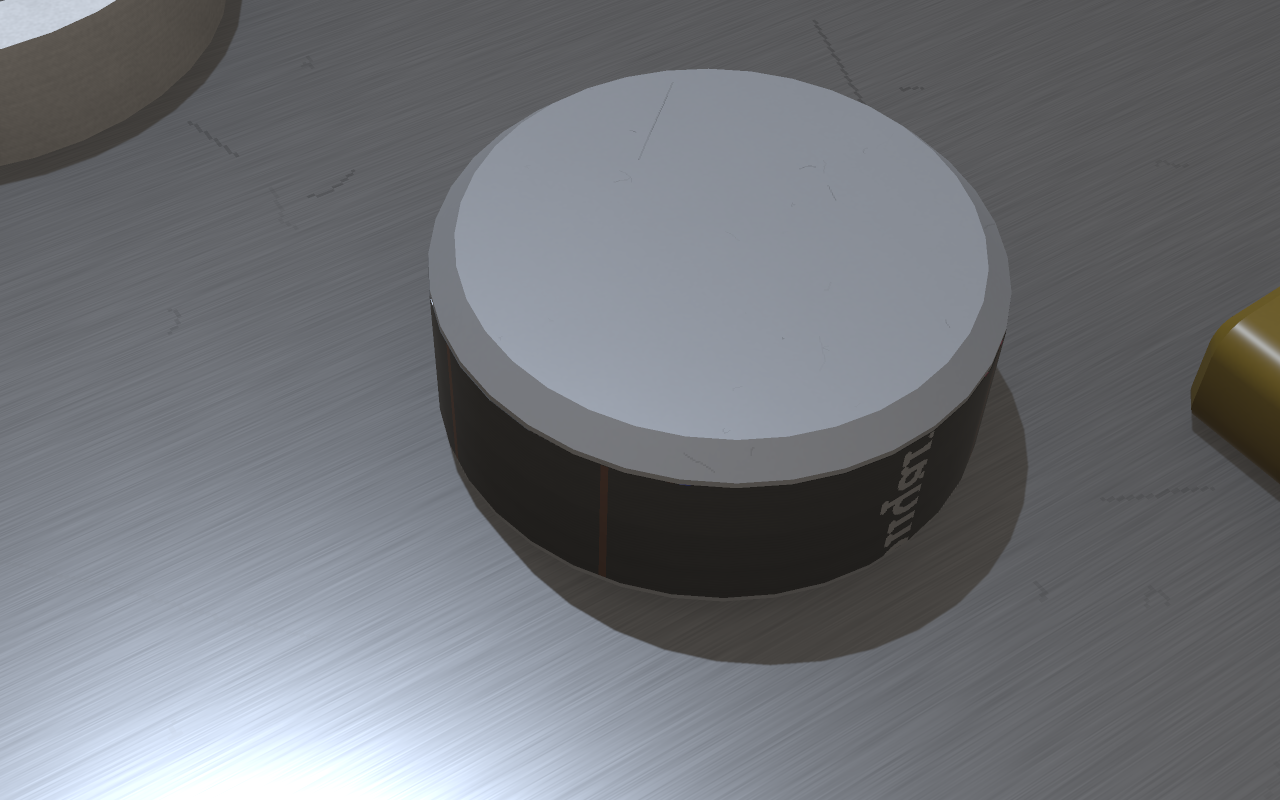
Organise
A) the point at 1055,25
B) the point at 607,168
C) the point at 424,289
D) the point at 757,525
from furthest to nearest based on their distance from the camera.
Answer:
1. the point at 1055,25
2. the point at 424,289
3. the point at 607,168
4. the point at 757,525

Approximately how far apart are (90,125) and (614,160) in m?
0.109

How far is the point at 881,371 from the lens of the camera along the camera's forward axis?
0.230 metres

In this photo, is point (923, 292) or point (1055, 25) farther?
point (1055, 25)

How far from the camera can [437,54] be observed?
0.329 m

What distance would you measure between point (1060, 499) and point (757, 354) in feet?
0.199

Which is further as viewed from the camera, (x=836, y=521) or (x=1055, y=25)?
(x=1055, y=25)

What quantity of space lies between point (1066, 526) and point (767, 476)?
6.0 centimetres

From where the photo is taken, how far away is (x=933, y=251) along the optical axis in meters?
0.246

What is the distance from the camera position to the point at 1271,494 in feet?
0.863

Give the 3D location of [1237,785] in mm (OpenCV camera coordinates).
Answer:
(80, 52, 230)

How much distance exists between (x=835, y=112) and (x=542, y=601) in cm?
8.8

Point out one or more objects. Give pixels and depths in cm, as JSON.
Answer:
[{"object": "can", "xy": [714, 331], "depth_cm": 23.4}]

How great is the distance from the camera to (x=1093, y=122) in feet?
1.052

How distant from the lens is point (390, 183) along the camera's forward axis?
0.997ft

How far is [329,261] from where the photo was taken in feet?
0.953

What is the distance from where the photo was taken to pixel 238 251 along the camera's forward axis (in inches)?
11.48

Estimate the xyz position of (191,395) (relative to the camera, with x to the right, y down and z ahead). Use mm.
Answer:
(-71, -1, 270)
